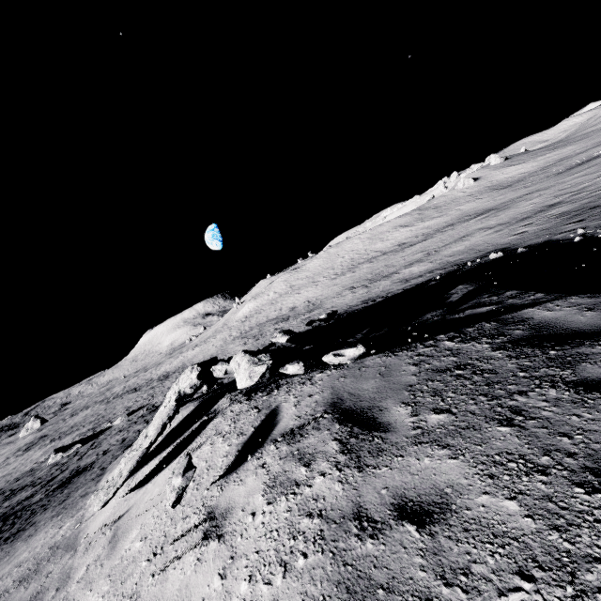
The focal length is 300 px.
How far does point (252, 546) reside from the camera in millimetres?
2693

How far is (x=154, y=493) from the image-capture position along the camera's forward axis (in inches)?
197

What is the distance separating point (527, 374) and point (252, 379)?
3872 mm

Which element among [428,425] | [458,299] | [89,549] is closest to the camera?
[428,425]

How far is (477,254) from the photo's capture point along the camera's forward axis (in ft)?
86.9

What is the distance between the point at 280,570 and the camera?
2303mm

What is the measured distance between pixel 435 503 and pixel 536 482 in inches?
27.2

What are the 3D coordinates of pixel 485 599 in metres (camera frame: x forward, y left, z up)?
(1.62, -0.99, -1.61)

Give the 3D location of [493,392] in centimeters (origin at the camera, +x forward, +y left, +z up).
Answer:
(305, -196, -94)

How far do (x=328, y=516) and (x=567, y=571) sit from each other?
1528mm

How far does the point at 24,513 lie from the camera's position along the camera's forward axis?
36.3 feet

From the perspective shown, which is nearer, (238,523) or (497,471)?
(497,471)

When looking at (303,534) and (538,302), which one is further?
(538,302)

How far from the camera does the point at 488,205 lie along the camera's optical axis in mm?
50844

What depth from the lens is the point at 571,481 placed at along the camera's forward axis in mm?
1976

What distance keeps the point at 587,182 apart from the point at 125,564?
151ft

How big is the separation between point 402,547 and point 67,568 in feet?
17.9

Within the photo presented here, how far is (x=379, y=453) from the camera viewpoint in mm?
2896

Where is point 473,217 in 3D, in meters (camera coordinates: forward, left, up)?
(46.44, -26.77, 12.84)

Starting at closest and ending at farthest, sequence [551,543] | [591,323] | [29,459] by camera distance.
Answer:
[551,543] → [591,323] → [29,459]

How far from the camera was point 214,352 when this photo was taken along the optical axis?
56594 millimetres

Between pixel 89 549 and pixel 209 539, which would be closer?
pixel 209 539

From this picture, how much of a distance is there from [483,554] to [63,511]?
10.0m
